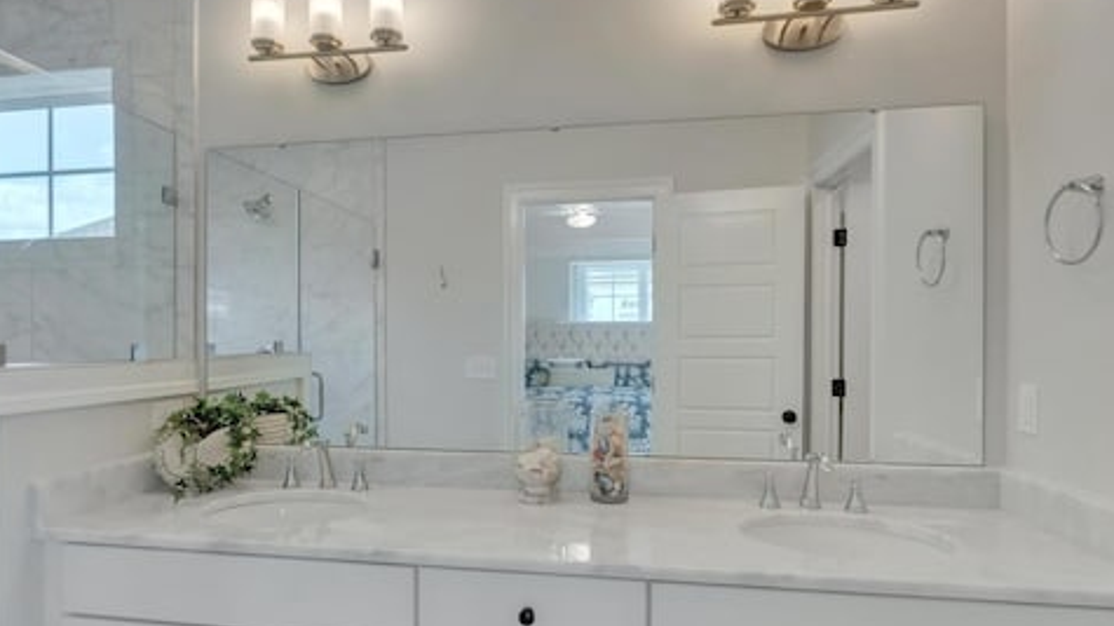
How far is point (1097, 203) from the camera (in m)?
1.464
